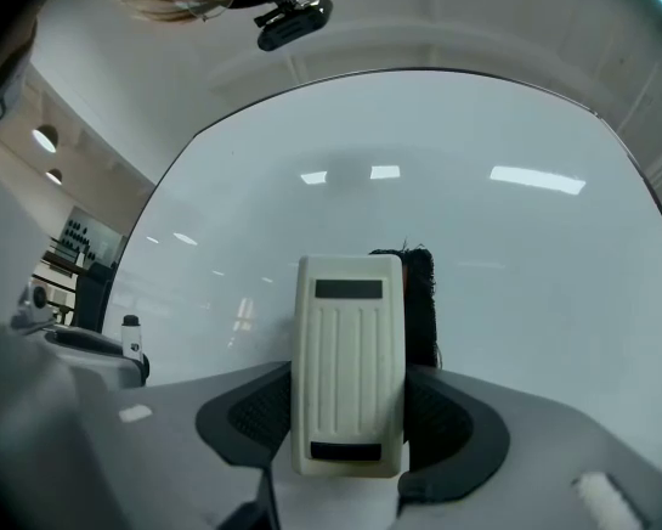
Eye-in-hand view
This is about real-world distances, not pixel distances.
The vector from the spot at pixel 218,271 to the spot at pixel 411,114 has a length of 11.5 inches.
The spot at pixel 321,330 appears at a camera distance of 3.2 inches.
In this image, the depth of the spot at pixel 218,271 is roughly 7.3 inches.
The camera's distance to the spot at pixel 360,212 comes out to 5.8 inches.
